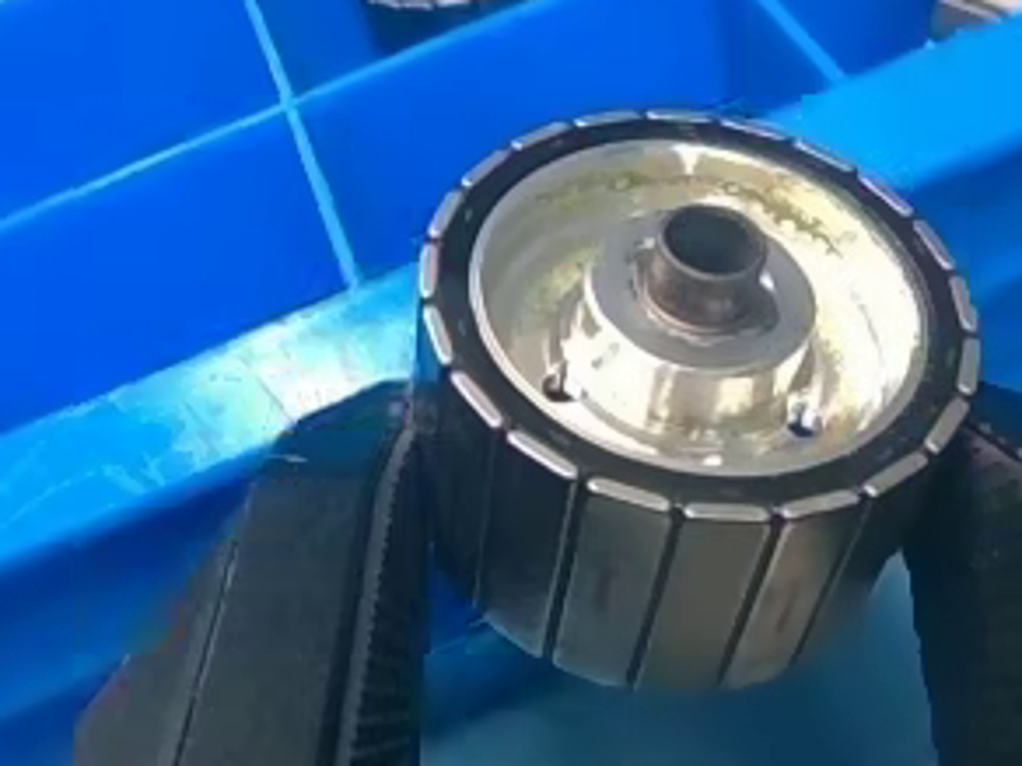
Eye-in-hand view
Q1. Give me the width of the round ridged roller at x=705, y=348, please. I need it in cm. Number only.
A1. 3.3

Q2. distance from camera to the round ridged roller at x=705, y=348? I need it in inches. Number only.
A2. 3.3

